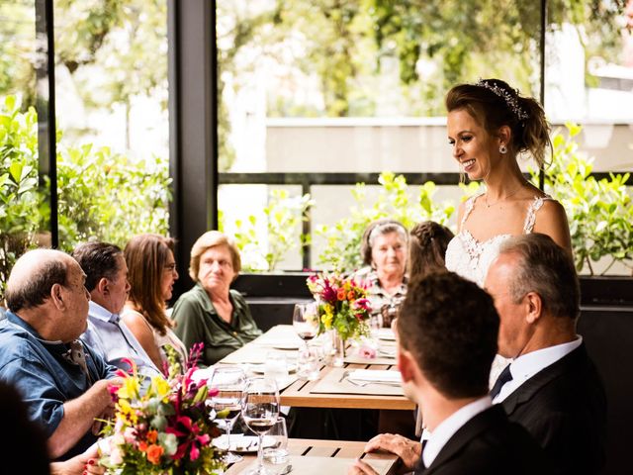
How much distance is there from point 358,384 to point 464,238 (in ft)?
2.44

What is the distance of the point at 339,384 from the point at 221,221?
2.92 metres

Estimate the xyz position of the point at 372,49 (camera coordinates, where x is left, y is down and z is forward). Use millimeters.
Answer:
(-403, -1353, 6555)

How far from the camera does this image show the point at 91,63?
207 inches

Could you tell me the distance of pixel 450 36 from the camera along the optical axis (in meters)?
6.42

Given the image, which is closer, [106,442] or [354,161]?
[106,442]

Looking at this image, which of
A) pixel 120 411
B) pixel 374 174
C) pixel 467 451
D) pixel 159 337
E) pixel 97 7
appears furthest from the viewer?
pixel 374 174

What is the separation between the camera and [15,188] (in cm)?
391

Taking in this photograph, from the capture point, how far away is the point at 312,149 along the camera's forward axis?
661 cm

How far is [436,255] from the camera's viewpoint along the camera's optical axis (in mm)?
4695

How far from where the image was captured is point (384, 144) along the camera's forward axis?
258 inches

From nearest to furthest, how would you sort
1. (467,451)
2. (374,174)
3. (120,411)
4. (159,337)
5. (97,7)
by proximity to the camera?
(467,451) < (120,411) < (159,337) < (97,7) < (374,174)

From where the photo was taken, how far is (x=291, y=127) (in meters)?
6.63

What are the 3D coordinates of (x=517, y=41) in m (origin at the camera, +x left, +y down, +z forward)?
(-1.38, -1.34, 6.21)

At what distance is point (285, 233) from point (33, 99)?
2.70m

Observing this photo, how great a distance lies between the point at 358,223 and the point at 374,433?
189 cm

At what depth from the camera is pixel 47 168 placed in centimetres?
426

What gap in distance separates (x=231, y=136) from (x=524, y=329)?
4.51m

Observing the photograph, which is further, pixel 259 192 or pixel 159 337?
pixel 259 192

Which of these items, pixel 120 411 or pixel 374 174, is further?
pixel 374 174

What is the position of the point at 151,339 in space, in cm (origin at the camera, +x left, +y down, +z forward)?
(74, 46, 406)

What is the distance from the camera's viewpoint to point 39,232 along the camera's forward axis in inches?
161

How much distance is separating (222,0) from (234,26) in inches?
7.8
